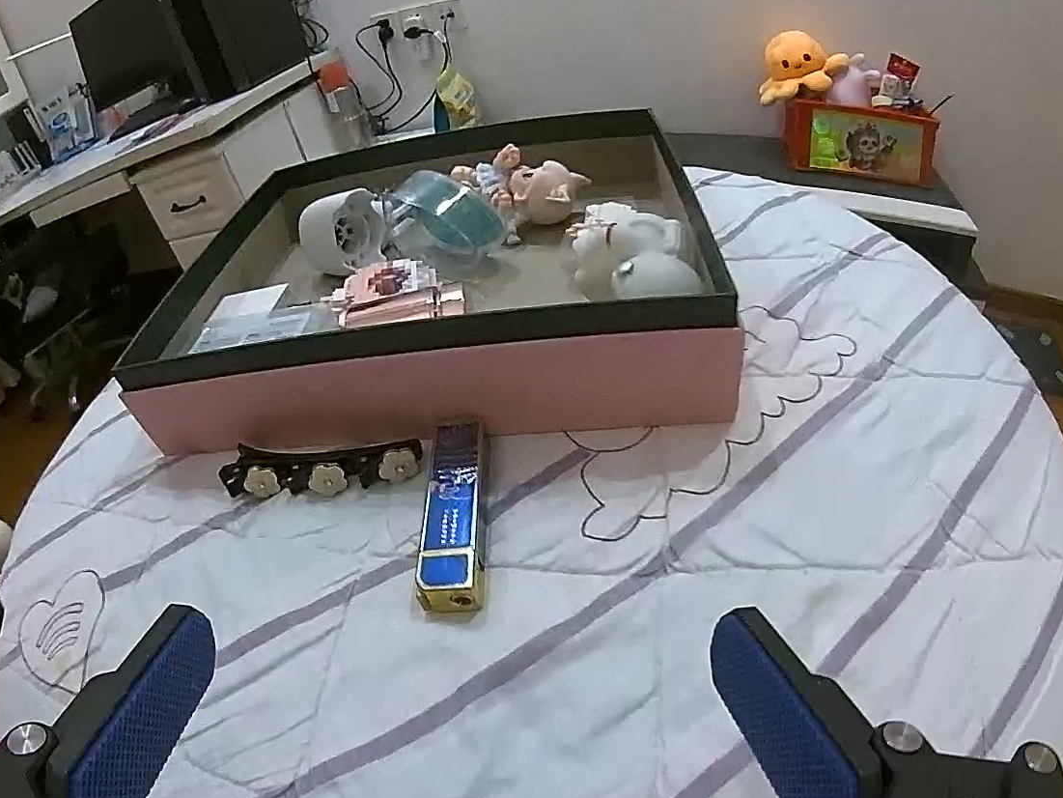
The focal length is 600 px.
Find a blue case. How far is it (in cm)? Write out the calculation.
Pixel: (454, 527)
Edge pixels: (423, 518), (483, 518)
Apparent size = 483 - 423 = 60 px
Actual size: about 2.1 cm
Distance from the camera = focal length * actual size / apparent size = 600 * 2.1 / 60 = 21.0 cm
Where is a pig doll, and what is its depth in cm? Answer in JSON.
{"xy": [539, 188], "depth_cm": 32.0}
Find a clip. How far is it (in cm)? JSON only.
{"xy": [321, 469], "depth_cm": 23.6}
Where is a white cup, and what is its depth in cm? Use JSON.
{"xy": [341, 229], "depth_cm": 33.2}
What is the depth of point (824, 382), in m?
0.216
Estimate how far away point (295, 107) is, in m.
1.197
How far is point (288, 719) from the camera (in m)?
0.174
